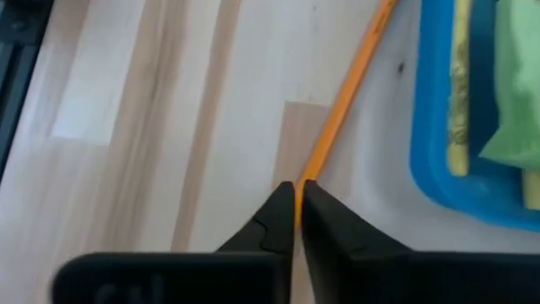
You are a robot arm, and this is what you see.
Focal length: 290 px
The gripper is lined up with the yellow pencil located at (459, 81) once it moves 7.4 cm to the right and 3.7 cm up.
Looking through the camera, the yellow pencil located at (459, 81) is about 12.9 cm away.
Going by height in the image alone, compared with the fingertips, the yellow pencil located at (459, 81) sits higher.
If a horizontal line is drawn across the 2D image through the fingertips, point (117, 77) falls above it.
